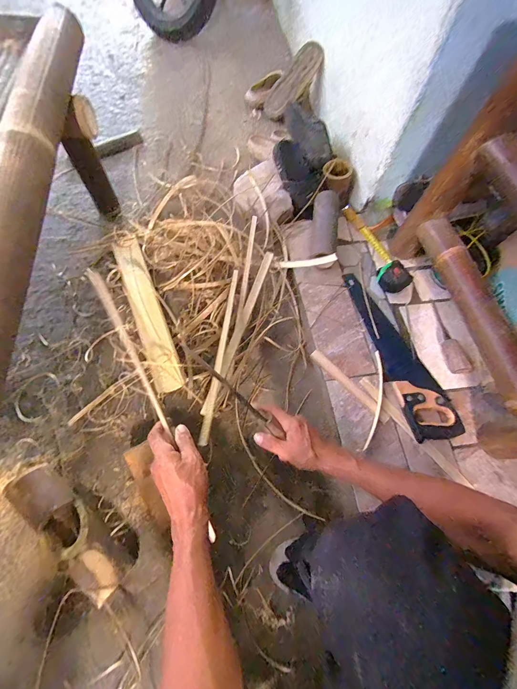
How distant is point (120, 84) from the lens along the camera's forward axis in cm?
111.5

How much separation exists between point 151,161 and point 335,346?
86.6cm

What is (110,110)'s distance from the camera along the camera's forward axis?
1051mm

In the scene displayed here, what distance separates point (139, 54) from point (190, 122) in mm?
515

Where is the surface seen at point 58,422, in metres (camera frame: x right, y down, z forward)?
(-0.443, 0.173, 0.645)

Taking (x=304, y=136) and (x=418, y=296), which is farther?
(x=304, y=136)

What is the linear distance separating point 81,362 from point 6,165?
409 mm

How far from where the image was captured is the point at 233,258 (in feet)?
2.58

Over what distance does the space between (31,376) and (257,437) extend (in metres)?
0.57

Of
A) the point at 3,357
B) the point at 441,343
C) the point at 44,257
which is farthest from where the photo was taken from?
the point at 44,257

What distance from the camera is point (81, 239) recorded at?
2.713 feet

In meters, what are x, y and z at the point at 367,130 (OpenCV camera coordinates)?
(0.300, -0.586, 0.800)

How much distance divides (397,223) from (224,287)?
527mm

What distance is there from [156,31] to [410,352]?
5.445ft

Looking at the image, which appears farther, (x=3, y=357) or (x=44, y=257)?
(x=44, y=257)

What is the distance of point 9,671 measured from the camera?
497 mm

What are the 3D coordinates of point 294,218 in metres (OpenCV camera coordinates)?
(0.110, -0.380, 0.879)

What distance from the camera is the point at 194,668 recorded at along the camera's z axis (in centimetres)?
27.6

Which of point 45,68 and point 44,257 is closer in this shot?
point 45,68

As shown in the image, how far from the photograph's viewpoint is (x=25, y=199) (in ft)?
1.49

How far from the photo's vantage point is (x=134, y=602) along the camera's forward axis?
53.6cm

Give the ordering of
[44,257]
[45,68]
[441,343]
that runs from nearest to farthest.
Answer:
[45,68]
[441,343]
[44,257]

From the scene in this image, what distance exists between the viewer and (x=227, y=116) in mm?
1068
